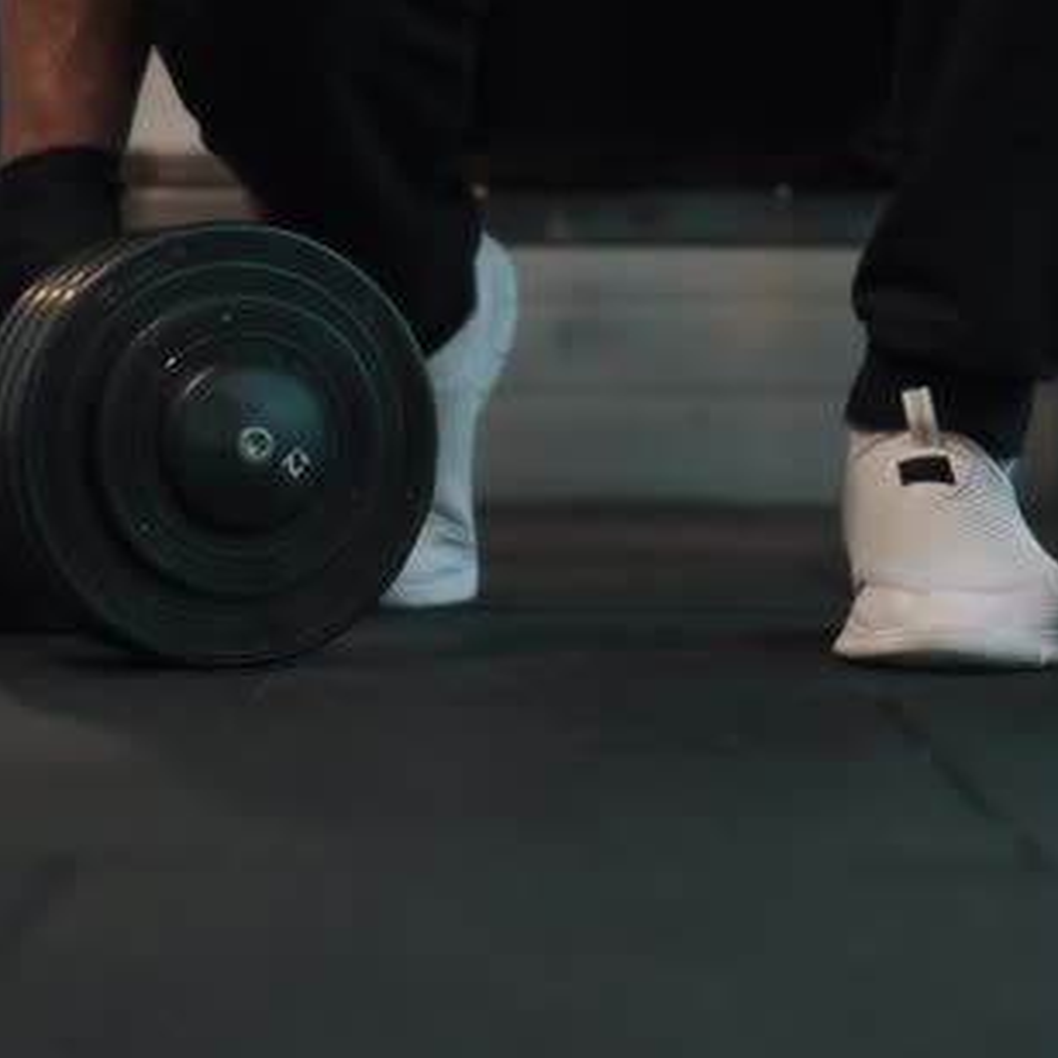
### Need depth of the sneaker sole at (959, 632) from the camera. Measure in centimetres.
175.7

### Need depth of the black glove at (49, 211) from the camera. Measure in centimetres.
187.3

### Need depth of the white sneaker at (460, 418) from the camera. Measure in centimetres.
208.7

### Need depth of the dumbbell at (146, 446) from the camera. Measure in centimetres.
174.9

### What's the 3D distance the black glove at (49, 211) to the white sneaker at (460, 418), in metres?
0.318

